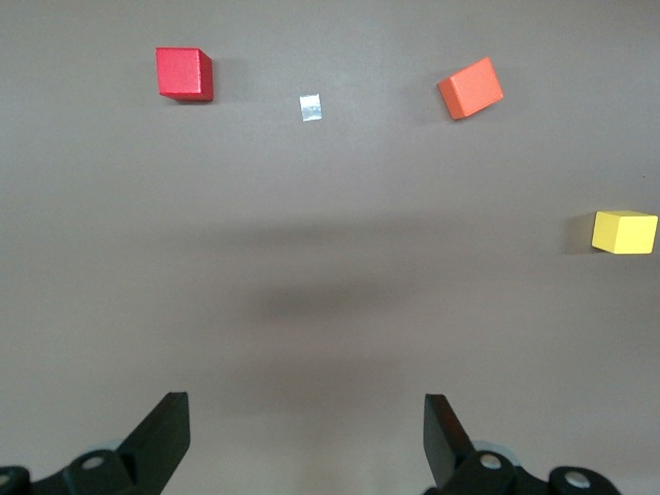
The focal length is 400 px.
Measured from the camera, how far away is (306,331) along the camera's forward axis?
585 millimetres

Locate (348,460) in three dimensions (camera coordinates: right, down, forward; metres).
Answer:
(0.024, 0.340, 0.648)

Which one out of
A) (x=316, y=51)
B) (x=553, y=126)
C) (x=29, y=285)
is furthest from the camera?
(x=29, y=285)

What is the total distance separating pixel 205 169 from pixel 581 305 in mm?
570

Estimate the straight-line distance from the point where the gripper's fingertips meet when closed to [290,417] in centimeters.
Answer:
50.3

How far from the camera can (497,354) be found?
604 millimetres

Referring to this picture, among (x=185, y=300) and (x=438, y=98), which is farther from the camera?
(x=185, y=300)

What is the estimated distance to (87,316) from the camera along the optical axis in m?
0.568

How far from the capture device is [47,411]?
607mm

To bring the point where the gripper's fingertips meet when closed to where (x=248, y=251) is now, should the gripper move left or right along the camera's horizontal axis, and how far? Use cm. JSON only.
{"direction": "left", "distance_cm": 10.7}

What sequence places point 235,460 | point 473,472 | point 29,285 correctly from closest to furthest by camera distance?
point 473,472 < point 29,285 < point 235,460

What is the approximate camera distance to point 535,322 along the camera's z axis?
59.3 centimetres

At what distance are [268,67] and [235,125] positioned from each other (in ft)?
0.267

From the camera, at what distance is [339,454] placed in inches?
25.37

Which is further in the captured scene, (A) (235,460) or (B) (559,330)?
(A) (235,460)

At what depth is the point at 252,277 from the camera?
561mm

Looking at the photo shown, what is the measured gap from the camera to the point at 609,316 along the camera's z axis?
1.951 feet

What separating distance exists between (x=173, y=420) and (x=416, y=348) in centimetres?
50.2

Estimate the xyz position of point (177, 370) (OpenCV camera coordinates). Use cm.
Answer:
(-23.2, 17.8, 59.5)

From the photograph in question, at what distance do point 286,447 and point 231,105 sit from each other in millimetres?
518

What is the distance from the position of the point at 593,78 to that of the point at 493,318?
343mm

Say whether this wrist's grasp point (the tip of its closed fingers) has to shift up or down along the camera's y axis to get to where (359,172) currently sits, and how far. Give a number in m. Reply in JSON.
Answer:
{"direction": "up", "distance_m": 0.167}

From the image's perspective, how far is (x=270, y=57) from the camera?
0.487m

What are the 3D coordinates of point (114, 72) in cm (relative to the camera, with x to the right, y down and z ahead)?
(-26.8, -22.0, 48.6)

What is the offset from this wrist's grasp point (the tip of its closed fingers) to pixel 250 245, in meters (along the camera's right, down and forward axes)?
(-0.104, -0.070, 0.384)

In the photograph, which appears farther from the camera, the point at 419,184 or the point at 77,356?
the point at 77,356

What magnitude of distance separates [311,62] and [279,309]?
13.06 inches
